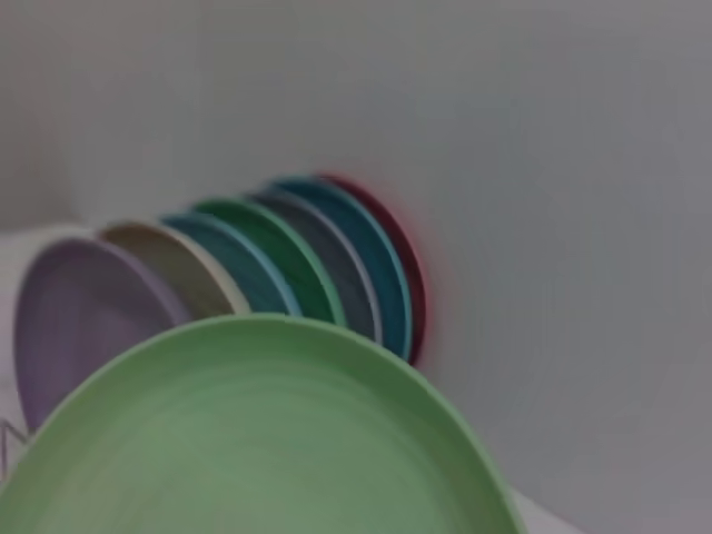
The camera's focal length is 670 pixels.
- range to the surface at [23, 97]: 78.9 cm
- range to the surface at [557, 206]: 43.9 cm
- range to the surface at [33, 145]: 80.9 cm
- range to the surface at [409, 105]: 48.7 cm
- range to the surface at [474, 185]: 47.4 cm
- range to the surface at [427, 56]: 46.6 cm
